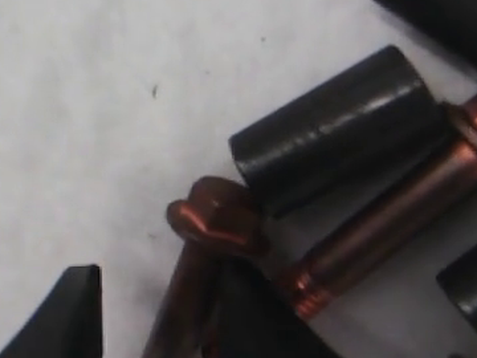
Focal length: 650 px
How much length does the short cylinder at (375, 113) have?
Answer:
It comes to about 3.3 cm.
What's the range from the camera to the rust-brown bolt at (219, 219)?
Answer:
I'd say 11.5 cm.
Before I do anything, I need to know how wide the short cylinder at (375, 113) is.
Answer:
roughly 1.7 cm
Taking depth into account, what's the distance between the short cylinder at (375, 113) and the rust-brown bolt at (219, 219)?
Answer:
Around 3.2 cm.
